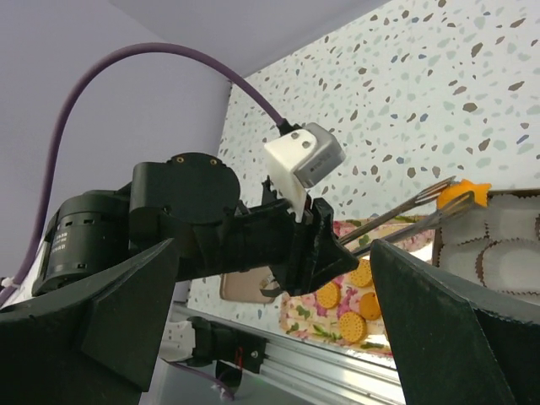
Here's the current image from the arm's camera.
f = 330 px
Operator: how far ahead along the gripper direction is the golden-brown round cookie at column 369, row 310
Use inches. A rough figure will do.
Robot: 5 in
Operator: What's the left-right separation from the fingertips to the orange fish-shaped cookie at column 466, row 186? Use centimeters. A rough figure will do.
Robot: 23 cm to the right
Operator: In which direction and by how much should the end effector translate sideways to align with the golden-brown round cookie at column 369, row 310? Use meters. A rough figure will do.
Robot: 0.15 m to the right
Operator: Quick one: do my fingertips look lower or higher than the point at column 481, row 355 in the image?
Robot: higher
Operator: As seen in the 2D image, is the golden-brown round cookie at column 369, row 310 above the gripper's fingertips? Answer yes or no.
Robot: no
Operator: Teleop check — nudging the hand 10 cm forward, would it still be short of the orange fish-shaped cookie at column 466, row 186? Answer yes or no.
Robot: yes
